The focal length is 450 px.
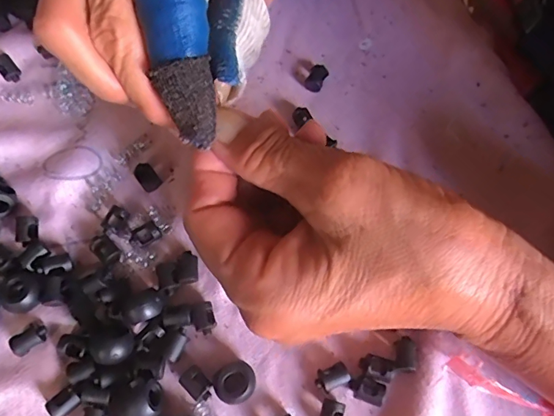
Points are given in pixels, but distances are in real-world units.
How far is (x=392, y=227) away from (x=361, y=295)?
0.024m

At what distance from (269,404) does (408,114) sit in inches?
6.55

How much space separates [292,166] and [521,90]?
0.555ft

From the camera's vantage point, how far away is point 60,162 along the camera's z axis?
236 mm

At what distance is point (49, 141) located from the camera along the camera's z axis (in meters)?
0.240

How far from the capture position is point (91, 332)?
202mm

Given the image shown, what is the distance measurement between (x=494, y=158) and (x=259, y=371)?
16.3cm

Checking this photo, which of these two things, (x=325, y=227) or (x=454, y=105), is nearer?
(x=325, y=227)

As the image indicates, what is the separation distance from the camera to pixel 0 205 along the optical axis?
0.221 meters

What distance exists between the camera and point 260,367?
20.7 cm

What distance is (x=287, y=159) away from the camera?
156mm

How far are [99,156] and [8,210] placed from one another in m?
0.051

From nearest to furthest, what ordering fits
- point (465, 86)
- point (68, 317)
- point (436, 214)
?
1. point (436, 214)
2. point (68, 317)
3. point (465, 86)

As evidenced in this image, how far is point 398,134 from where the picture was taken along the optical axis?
24.7 cm

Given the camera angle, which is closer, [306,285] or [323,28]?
[306,285]

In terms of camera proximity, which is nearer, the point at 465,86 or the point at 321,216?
the point at 321,216

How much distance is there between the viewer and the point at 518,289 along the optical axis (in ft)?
0.469

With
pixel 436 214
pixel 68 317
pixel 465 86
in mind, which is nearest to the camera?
pixel 436 214

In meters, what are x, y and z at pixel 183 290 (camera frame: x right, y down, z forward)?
(-0.045, 0.040, 0.219)

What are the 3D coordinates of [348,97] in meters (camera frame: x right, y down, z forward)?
(0.040, -0.063, 0.257)

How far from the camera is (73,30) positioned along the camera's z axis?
157 millimetres

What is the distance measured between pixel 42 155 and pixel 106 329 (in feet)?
0.332

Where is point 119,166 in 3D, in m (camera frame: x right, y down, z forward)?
(-0.083, -0.022, 0.240)
